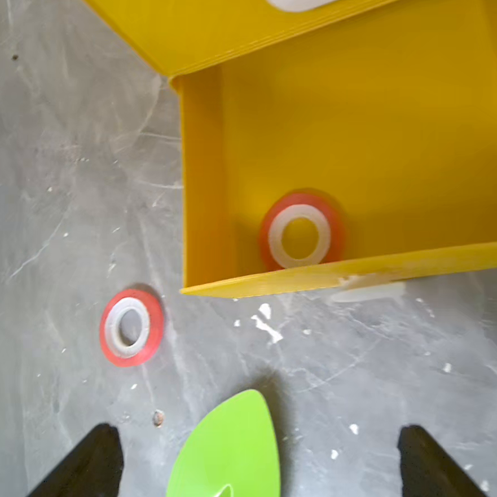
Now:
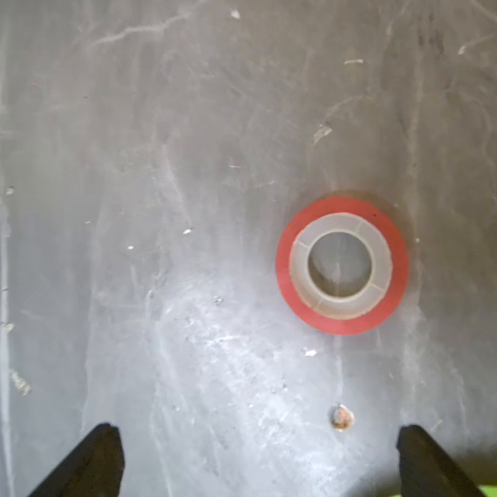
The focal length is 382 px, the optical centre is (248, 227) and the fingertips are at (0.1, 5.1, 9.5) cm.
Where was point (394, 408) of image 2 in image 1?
[180, 395]
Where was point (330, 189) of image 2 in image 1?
[119, 291]
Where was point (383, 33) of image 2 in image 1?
[124, 213]
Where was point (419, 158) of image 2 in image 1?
[152, 257]
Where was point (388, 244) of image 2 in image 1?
[145, 304]
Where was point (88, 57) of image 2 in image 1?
[7, 285]
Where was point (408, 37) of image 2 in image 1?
[133, 209]
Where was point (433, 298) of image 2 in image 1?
[178, 321]
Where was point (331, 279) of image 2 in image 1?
[132, 337]
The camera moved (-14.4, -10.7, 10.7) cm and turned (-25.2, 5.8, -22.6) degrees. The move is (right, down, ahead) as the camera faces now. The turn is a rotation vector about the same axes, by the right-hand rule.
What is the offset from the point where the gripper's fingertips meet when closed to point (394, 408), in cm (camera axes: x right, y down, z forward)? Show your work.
In image 1: (180, 395)
Lens distortion: small
Corrected for the turn = (180, 395) rotated by (25.2, -5.8, 22.6) degrees = (121, 179)
Shift in x = 121 - 394 = -273 px
Pixels from centre = 121 - 248 = -127 px
Depth = (focal length * move right - pixels from centre * move ahead) / shift = (382 * (-14.4) - (-127) * 10.7) / (-273) = (-5500.8 - (-1358.9)) / (-273) = -4141.9 / (-273) = 15.2 cm
Right of the camera ≈ 5.8 cm
Down from the camera ≈ 6.7 cm
Offset = (right, down, depth) - fingertips = (5.8, 6.7, 15.2) - (0.1, 5.1, 9.5) = (5.7, 1.6, 5.7) cm
Between the fingers? no
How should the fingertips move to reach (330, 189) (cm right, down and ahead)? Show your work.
In image 1: (119, 291)
Lens distortion: small
Corrected for the turn = (119, 291) rotated by (25.2, -5.8, 22.6) degrees = (85, 53)
Shift in x = 85 - 330 = -245 px
Pixels from centre = 85 - 248 = -163 px
Depth = (focal length * move right - pixels from centre * move ahead) / shift = (382 * (-14.4) - (-163) * 10.7) / (-245) = (-5500.8 - (-1744.1)) / (-245) = -3756.7 / (-245) = 15.3 cm
Right of the camera = (x - centre x) * depth / focal length = (330 - 248) * 15.3 / 382 = 3.3 cm
Down from the camera = (y - centre y) * depth / focal length = (189 - 227) * 15.3 / 382 = -1.5 cm
Offset = (right, down, depth) - fingertips = (3.3, -1.5, 15.3) - (0.1, 5.1, 9.5) = (3.2, -6.6, 5.8) cm
Between the fingers? no
